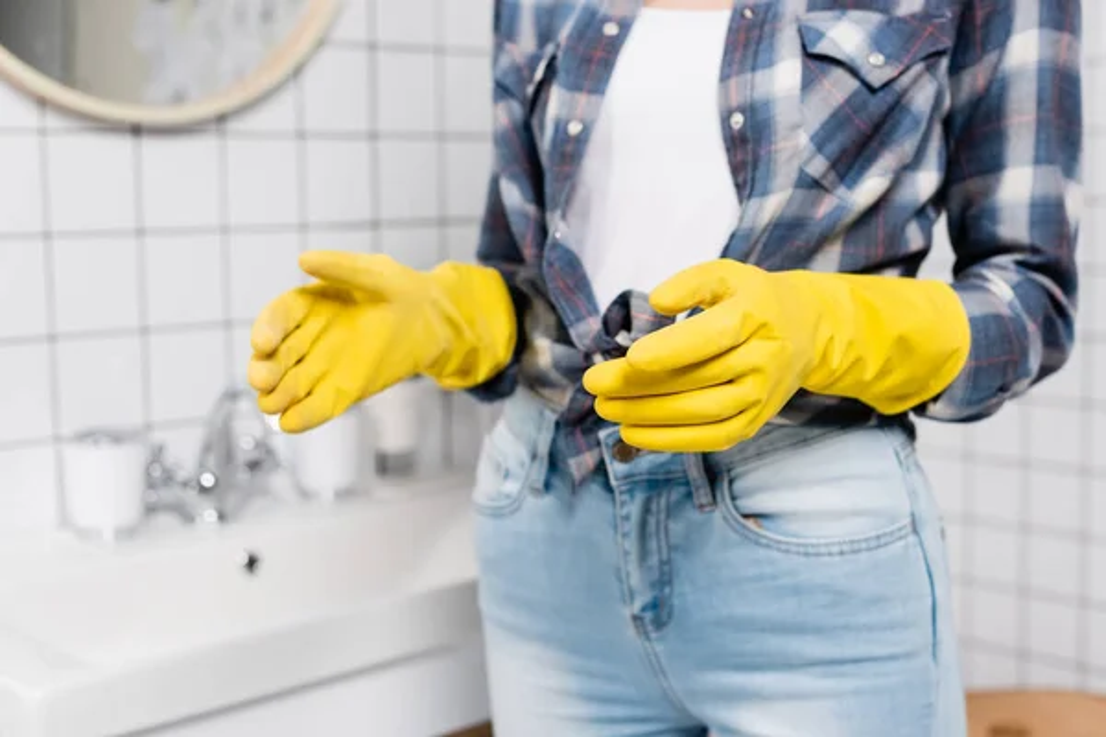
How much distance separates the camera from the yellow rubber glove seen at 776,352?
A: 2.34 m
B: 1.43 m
B
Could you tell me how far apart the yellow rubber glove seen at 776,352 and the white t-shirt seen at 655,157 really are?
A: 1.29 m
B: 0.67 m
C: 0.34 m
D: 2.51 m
C
